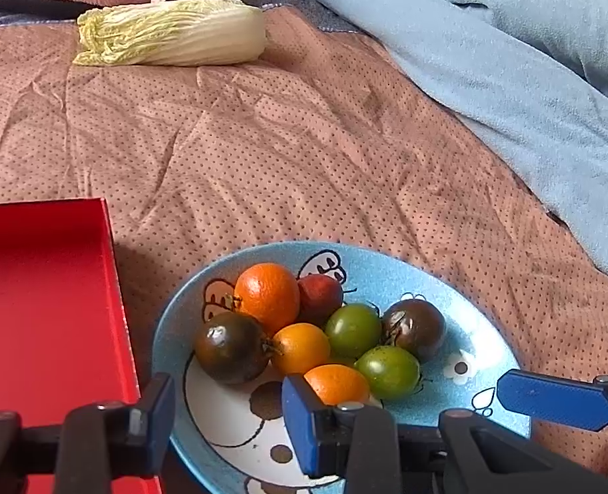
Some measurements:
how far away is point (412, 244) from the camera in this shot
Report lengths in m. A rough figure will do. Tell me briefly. The camera sees point (412, 244) at a depth of 0.36 meters.
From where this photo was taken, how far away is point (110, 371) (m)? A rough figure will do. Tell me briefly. The scene depth at point (110, 371) is 0.23 meters.
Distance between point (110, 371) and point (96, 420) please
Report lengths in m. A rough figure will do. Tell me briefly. Point (110, 371) and point (96, 420) sit about 0.15 meters from each other.
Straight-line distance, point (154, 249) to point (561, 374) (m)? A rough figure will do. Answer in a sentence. A string stretched from point (154, 249) to point (561, 374) would measure 0.29 meters.
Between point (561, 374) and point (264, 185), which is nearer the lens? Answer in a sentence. Weighing point (264, 185) against point (561, 374) for camera distance, the nearer is point (561, 374).
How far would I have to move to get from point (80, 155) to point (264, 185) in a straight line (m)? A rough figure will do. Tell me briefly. From point (80, 155) to point (264, 185) it is 0.15 meters.
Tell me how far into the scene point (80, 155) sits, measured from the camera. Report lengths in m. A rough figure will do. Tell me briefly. From the lens, point (80, 155) is about 0.36 meters away.
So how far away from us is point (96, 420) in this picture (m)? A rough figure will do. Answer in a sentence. Relative to the camera, point (96, 420) sits at a depth of 0.09 meters.
